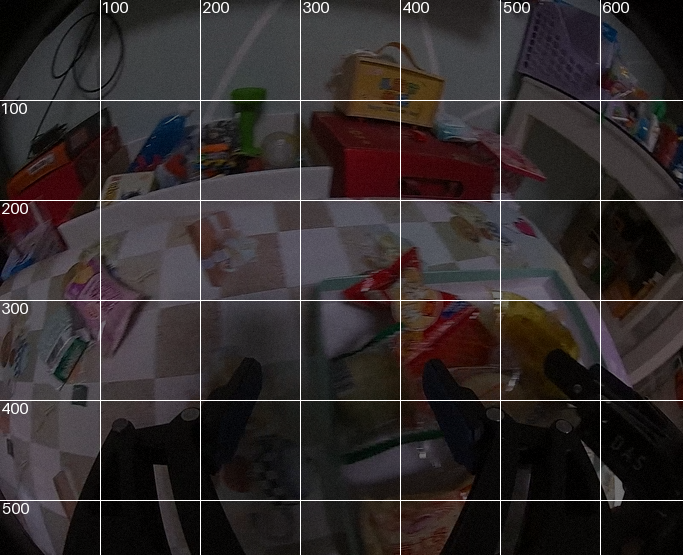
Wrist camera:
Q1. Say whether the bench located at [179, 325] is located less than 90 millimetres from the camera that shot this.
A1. nope

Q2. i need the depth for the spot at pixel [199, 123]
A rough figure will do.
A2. 421 millimetres

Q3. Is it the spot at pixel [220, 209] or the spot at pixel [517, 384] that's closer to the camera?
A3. the spot at pixel [517, 384]

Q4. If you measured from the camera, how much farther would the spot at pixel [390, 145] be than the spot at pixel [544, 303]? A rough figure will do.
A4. 129 millimetres

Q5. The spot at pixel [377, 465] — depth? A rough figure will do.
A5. 147 millimetres

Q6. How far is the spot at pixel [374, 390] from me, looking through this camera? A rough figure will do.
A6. 146 millimetres

